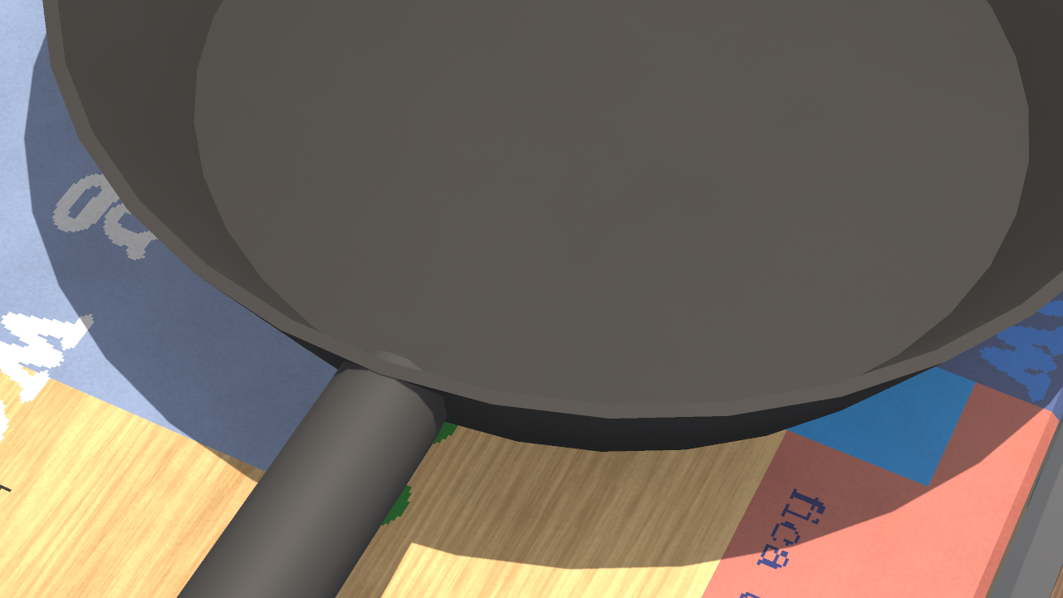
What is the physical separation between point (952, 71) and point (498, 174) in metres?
0.108

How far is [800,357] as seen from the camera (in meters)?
0.456

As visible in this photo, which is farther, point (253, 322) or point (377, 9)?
point (377, 9)

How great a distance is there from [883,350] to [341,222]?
0.382ft

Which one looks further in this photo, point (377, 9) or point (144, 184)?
point (377, 9)

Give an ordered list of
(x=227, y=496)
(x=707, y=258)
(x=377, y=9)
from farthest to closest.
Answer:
(x=377, y=9) → (x=707, y=258) → (x=227, y=496)

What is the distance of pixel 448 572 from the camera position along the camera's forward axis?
0.427 m

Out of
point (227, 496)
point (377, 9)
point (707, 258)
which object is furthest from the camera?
point (377, 9)

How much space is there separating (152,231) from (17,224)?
0.232 feet

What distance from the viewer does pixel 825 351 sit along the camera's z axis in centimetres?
45.7

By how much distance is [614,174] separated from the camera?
0.485m

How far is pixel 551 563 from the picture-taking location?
16.87 inches

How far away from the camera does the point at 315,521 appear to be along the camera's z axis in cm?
37.4

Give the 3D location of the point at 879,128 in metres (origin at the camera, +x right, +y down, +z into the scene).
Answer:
(0.077, -0.038, 0.496)

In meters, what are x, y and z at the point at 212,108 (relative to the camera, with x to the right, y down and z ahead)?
(-0.070, -0.042, 0.495)

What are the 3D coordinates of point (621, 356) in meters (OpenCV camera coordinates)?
(0.018, 0.012, 0.455)

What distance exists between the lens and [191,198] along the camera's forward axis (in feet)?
1.523

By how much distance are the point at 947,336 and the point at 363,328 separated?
0.117 m

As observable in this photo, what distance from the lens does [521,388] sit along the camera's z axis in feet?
1.473

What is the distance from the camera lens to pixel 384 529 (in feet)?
1.418

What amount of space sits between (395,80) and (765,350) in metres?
0.108

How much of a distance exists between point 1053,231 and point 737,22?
3.86 inches
